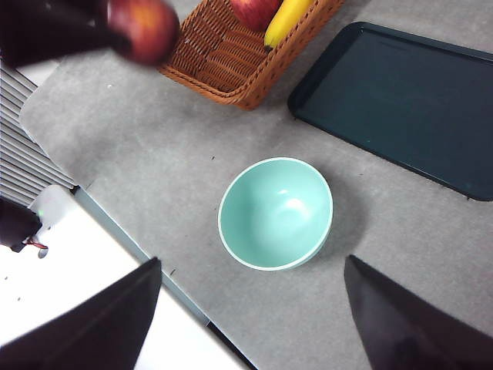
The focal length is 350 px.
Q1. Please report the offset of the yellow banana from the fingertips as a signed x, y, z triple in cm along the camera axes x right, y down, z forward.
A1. (2.6, -22.7, 33.8)

